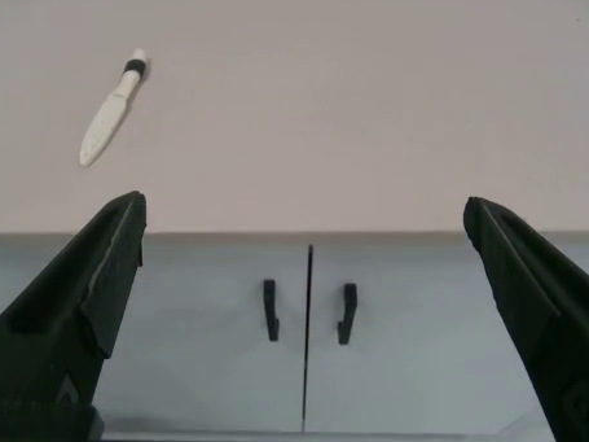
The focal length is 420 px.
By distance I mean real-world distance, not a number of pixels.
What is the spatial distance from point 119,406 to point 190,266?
20.83 inches

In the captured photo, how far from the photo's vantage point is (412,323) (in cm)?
49.3

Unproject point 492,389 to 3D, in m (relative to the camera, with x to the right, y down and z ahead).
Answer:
(0.294, 0.251, 0.640)

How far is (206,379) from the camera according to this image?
0.652 m

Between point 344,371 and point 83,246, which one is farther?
point 344,371

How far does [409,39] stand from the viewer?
1.828 ft

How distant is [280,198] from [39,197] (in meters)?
0.226

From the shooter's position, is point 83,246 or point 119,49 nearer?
point 83,246

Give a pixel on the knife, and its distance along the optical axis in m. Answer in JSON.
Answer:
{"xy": [113, 108], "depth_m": 0.449}

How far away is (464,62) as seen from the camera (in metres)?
0.519

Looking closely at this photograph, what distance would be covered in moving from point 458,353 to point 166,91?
0.483 metres

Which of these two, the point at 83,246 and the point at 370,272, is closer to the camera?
the point at 83,246

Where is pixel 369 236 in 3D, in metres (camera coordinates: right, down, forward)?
(0.063, 0.013, 0.362)

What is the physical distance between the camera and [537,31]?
0.567m

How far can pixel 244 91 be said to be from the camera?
1.587 ft

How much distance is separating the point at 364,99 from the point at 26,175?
359 mm

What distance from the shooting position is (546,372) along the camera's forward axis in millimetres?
90

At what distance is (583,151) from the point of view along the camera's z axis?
41.8 cm
